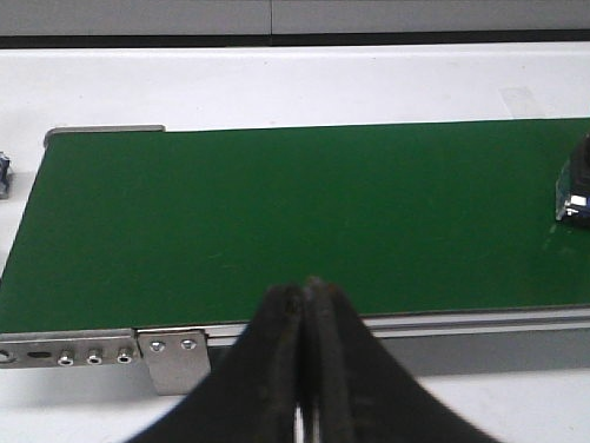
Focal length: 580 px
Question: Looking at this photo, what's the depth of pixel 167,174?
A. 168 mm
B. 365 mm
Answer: B

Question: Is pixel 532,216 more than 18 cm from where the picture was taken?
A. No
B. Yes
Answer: B

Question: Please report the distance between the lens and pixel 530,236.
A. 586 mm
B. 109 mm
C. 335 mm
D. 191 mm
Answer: C

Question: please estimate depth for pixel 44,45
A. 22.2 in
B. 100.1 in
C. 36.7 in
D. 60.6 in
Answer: A

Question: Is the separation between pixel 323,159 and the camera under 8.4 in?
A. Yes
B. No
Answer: B

